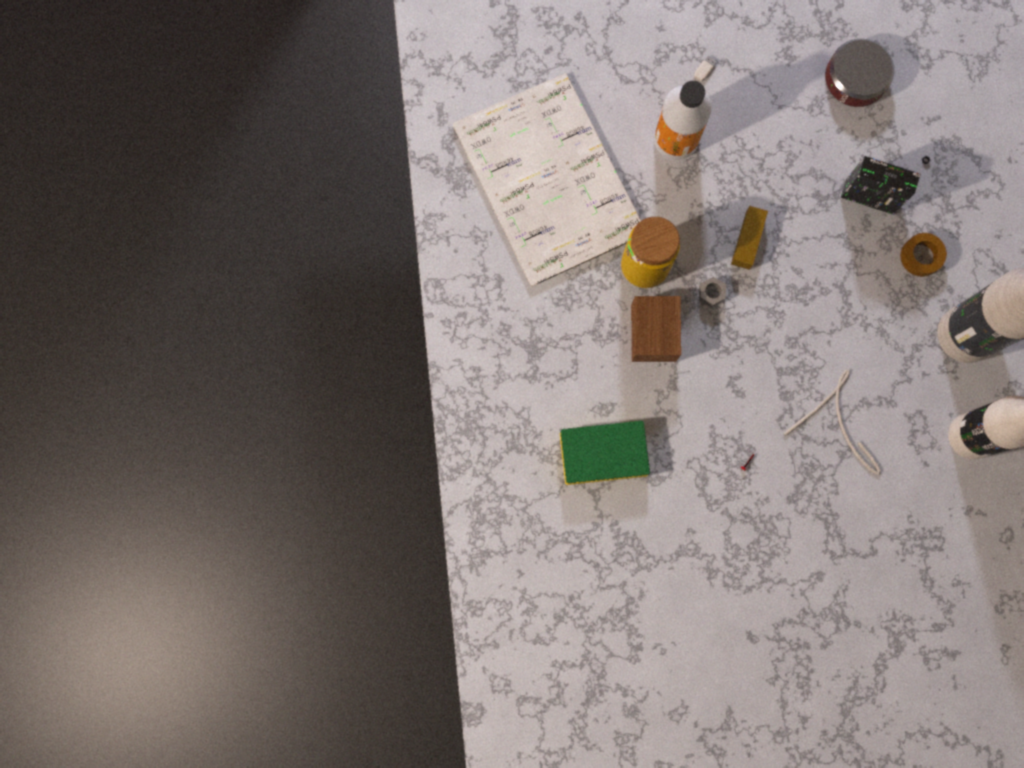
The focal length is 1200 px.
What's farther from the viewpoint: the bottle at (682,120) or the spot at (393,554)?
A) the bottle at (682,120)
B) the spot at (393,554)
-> B) the spot at (393,554)
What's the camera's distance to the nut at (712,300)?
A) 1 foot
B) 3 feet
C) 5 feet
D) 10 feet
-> C) 5 feet
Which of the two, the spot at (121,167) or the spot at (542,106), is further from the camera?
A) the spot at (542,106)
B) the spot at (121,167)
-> B) the spot at (121,167)
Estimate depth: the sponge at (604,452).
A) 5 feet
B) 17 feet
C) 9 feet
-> A) 5 feet
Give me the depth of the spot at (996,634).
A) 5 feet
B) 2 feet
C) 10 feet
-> A) 5 feet
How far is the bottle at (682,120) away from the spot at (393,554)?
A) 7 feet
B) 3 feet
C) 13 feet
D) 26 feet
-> B) 3 feet
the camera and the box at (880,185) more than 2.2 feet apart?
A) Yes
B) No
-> A) Yes
